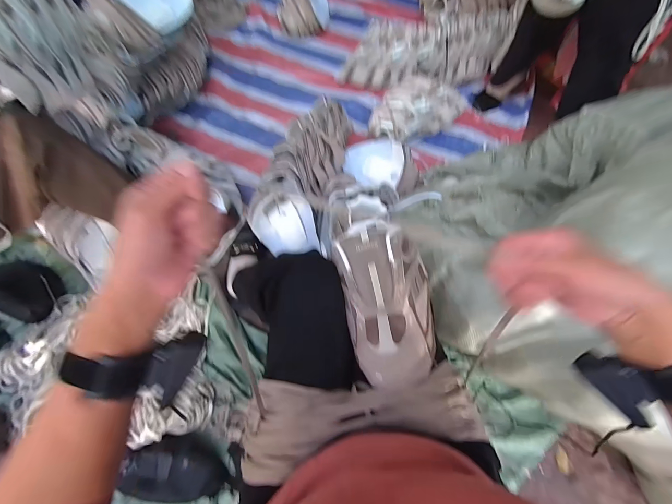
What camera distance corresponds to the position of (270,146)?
1.05 metres

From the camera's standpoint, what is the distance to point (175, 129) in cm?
103.9

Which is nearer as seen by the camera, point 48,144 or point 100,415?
point 100,415

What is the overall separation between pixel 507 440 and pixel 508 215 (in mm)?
538

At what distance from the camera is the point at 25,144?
21.53 inches

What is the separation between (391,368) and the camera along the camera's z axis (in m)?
0.40

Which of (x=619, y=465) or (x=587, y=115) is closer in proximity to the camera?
(x=619, y=465)

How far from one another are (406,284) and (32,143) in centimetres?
72.5

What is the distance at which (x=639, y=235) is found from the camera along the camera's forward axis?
0.56 m

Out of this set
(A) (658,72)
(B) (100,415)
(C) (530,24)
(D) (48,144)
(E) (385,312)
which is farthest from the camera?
(A) (658,72)

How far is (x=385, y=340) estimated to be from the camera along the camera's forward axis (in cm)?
41.1

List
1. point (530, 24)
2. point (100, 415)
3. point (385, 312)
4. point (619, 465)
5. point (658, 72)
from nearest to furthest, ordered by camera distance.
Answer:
point (100, 415)
point (385, 312)
point (619, 465)
point (530, 24)
point (658, 72)

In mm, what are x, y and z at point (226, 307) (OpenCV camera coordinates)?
(-295, 149, 805)

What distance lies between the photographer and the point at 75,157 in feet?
1.86

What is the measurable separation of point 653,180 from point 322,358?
71.2 cm

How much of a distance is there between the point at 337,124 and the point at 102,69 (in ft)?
1.93

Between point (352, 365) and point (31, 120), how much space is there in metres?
0.72

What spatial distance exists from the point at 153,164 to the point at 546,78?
132.2 centimetres

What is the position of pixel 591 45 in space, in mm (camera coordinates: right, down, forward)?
(635, -512, 740)

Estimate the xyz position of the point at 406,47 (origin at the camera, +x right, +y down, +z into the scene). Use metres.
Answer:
(0.236, -0.686, 1.001)

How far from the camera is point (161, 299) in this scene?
251 millimetres

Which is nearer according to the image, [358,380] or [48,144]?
[358,380]

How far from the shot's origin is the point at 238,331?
0.80 m
